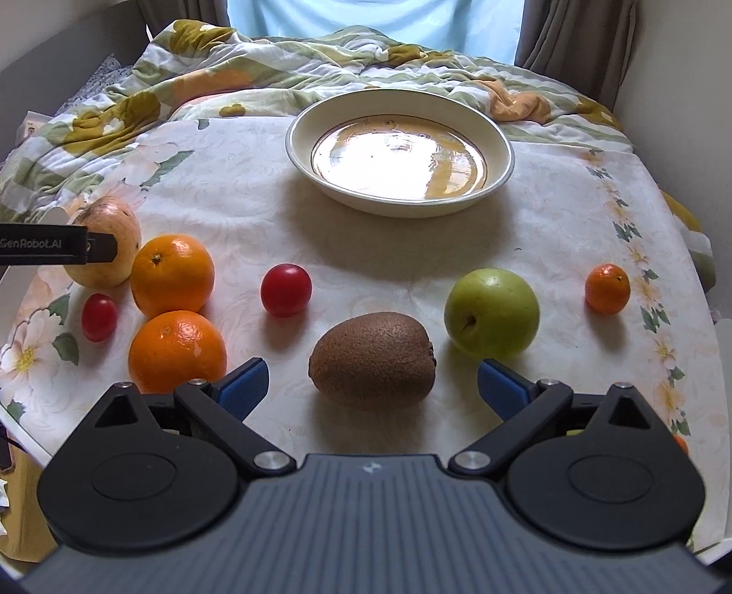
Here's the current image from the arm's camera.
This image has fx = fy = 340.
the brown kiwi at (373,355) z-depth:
6 in.
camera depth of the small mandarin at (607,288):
8 in.
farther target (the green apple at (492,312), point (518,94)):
Point (518,94).
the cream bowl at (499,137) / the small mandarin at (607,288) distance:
7 in.
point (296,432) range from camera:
7 in.
